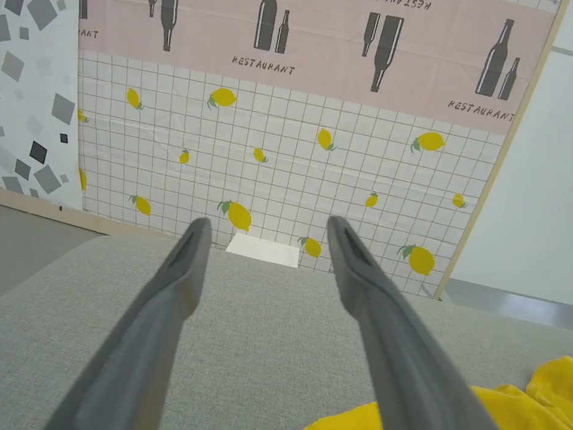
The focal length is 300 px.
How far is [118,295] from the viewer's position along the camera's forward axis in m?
0.32

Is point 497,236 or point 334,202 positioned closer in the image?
point 334,202

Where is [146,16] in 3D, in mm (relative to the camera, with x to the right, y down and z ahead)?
(-386, -552, 759)

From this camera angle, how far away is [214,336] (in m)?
0.29

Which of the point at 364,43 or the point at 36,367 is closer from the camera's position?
the point at 36,367

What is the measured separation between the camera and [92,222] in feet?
3.34

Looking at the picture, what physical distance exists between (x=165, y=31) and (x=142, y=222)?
0.61 metres

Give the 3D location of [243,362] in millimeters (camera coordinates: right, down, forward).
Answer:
(-40, 136, 275)

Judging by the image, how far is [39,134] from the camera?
0.90 meters

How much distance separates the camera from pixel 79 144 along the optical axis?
0.91 meters

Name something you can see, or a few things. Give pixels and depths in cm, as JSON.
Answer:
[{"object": "lemon-print panel", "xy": [265, 150], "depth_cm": 88.0}]

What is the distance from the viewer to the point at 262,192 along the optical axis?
930 mm

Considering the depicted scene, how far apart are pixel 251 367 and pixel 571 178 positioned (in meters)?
1.26

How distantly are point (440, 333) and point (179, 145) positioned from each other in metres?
0.81

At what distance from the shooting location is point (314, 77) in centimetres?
80.1

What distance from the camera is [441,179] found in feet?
2.87

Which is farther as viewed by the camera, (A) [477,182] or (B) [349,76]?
(A) [477,182]

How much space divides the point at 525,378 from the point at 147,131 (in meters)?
0.98
